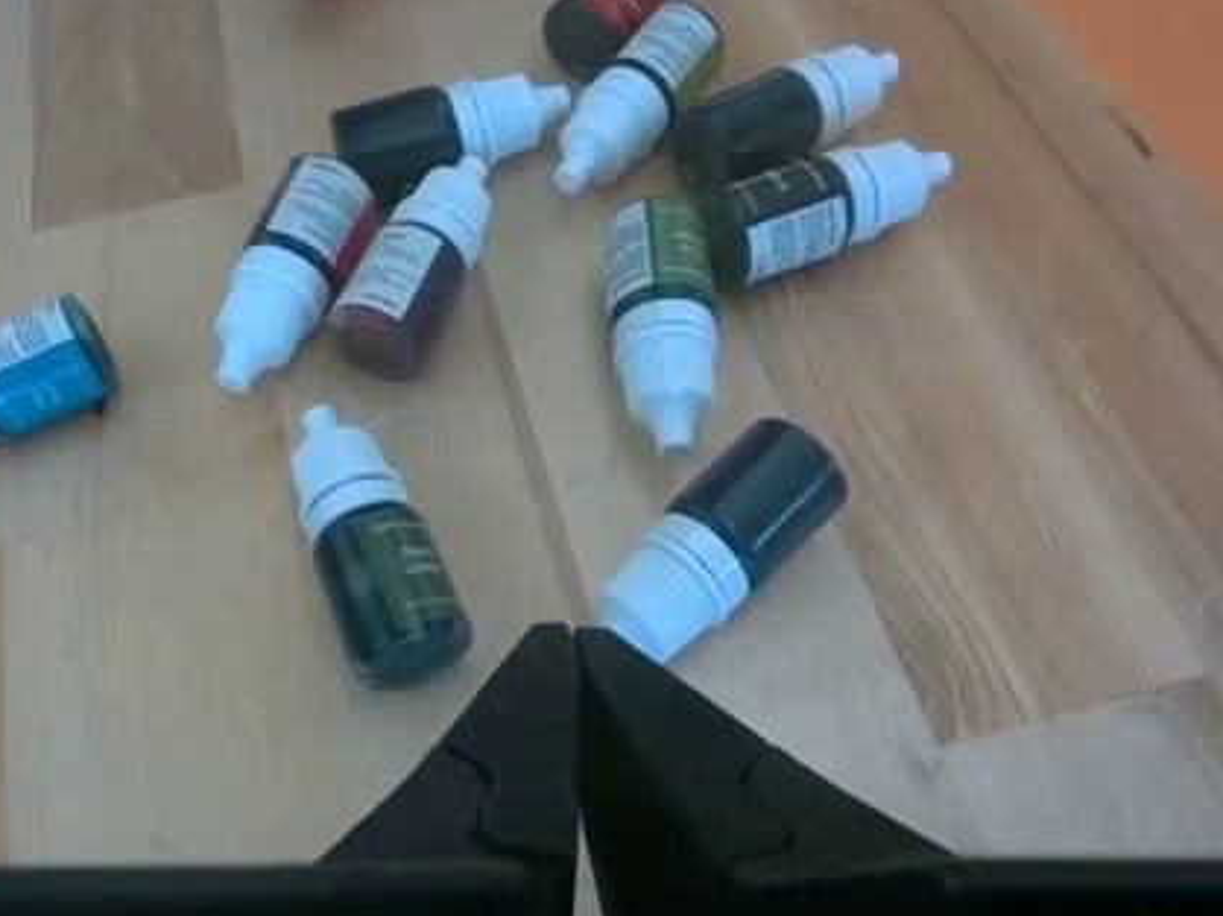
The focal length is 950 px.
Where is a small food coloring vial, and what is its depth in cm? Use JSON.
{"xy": [765, 493], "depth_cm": 14.3}
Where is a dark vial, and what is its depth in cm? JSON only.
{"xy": [598, 19], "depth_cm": 19.7}
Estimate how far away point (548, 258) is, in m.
0.189
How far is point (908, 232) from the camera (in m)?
0.186
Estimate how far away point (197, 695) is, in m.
0.151
